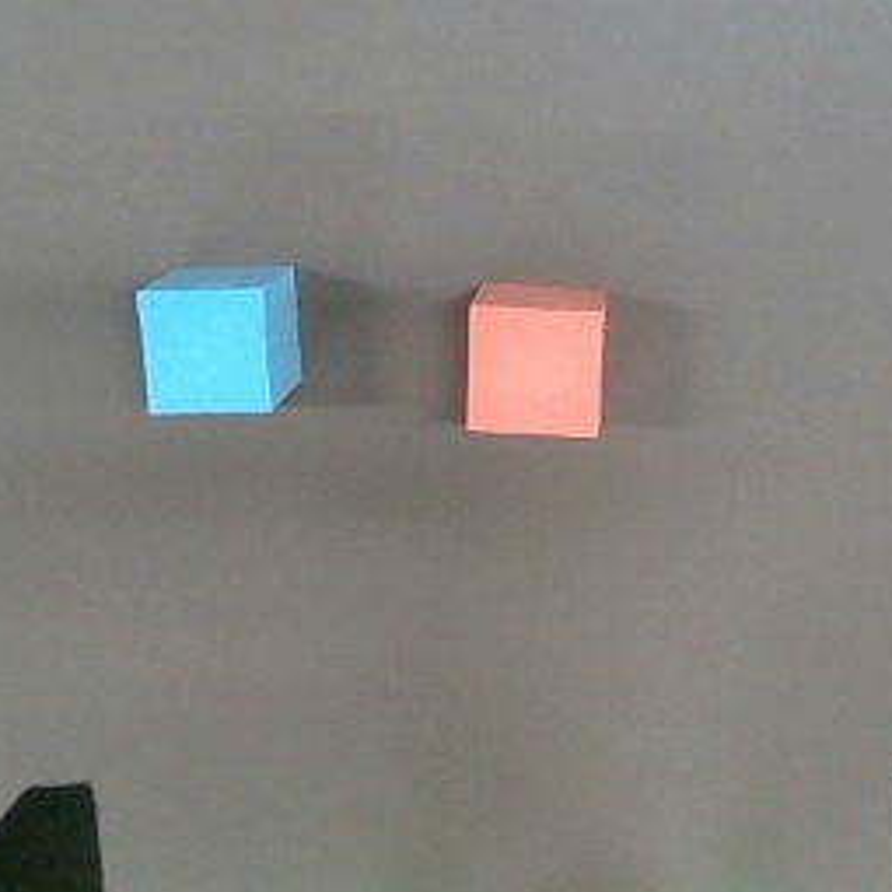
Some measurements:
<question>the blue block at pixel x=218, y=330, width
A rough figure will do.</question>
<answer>Probably around 7cm.</answer>
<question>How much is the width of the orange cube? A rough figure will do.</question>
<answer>Probably around 6cm.</answer>
